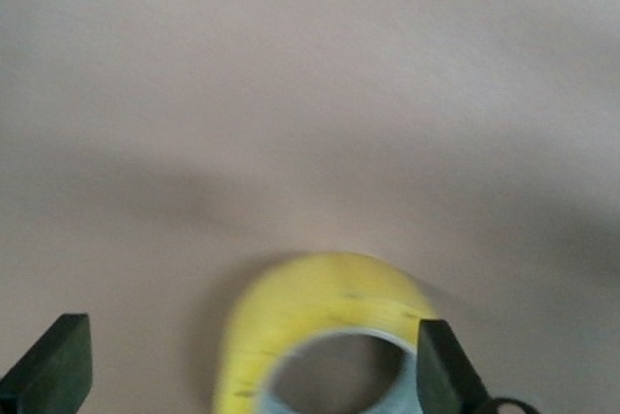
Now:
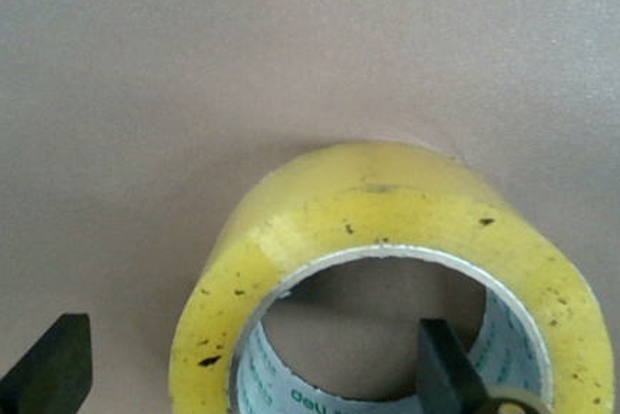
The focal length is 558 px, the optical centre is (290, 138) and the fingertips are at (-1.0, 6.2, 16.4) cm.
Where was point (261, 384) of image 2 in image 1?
[271, 410]
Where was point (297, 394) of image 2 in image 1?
out of view
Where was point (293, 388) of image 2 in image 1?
[285, 412]
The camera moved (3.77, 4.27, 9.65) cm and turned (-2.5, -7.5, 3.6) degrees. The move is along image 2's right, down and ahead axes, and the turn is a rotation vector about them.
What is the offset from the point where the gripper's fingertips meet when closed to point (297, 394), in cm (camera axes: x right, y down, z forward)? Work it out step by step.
In image 1: out of view, so can't triangulate
Depth ≈ 18.1 cm
Right of the camera = (x − centre x) × depth / focal length = (297 − 290) × 18.1 / 558 = 0.2 cm
Down from the camera = (y − centre y) × depth / focal length = (394 − 138) × 18.1 / 558 = 8.3 cm
From the fingertips = (right, down, depth) − fingertips = (0.2, 8.3, 18.1) − (-1.0, 6.2, 16.4) = (1.2, 2.1, 1.7) cm
Would closing now pinch that exact spot? no
